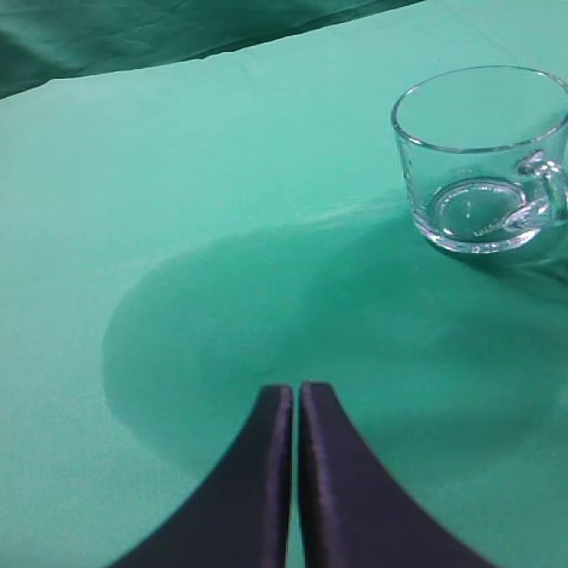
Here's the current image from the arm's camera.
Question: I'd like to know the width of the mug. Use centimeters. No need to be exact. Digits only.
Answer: 8

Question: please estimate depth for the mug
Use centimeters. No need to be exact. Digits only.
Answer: 29

